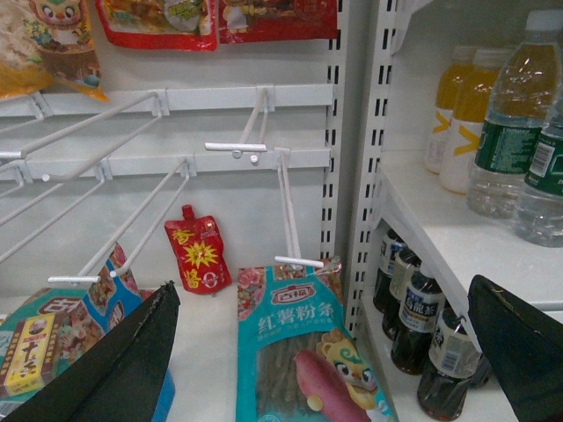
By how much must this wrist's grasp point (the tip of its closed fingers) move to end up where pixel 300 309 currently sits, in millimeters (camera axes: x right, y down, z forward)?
(11, 123, 475)

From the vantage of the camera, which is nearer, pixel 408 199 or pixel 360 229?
pixel 408 199

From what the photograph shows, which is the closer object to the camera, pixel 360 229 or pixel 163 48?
pixel 163 48

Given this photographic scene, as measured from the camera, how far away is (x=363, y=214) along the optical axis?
0.658 metres

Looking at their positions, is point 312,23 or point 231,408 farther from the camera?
point 231,408

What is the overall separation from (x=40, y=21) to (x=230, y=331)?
1.637ft

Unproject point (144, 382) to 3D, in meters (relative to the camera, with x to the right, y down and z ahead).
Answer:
(-0.032, 0.037, 0.080)

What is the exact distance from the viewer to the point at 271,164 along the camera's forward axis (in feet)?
1.844

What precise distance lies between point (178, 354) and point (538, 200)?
530 mm

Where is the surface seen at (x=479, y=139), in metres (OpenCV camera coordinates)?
(0.230, -0.097, 0.421)

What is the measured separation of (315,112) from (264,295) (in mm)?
328

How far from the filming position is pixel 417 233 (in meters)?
0.430

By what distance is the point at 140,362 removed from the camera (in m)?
0.077

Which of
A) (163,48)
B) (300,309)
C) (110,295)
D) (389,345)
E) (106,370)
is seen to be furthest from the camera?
(389,345)

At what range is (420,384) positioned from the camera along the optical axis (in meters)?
0.526

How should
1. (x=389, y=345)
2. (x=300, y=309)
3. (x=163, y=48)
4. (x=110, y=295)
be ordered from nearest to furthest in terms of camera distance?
(x=110, y=295), (x=163, y=48), (x=300, y=309), (x=389, y=345)

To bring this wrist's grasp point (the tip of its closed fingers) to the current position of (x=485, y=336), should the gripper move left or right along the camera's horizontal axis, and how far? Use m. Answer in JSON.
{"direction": "right", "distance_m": 0.044}

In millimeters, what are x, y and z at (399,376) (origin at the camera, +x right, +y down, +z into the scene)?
(182, 257, 574)

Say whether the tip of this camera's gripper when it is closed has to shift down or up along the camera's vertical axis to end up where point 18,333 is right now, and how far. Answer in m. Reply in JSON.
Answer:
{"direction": "down", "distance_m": 0.084}

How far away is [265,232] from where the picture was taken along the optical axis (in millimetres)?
661

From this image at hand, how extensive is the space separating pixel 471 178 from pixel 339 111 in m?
0.228

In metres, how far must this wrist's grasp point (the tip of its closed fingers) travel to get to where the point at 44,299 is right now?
0.374

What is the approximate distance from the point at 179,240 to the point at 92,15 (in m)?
0.357

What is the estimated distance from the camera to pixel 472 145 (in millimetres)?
446

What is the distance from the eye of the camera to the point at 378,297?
69.7cm

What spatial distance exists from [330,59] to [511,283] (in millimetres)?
385

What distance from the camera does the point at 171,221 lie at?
0.624 metres
